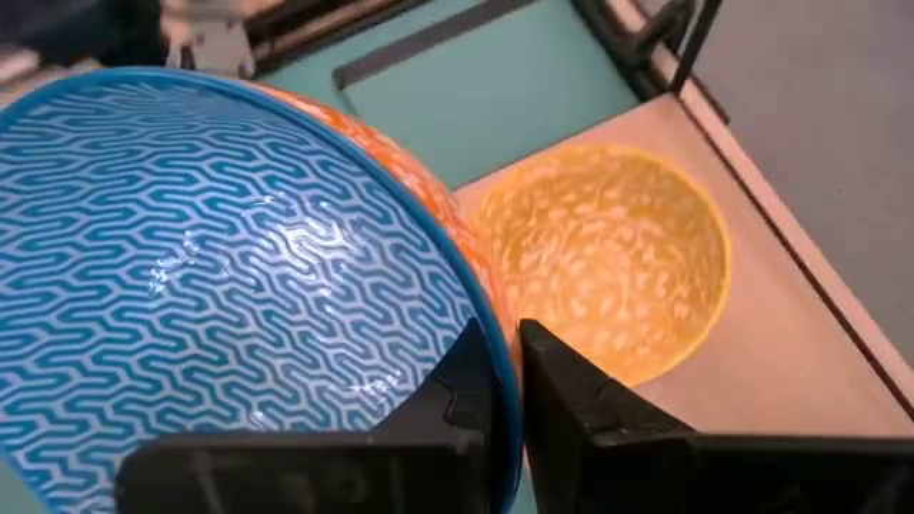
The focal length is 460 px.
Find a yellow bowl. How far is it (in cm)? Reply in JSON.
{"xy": [597, 222], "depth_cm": 25.8}
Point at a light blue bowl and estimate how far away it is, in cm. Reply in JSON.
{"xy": [243, 293], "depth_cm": 13.6}
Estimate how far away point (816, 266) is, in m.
0.282
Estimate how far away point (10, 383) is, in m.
0.127
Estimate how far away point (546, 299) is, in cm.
25.8
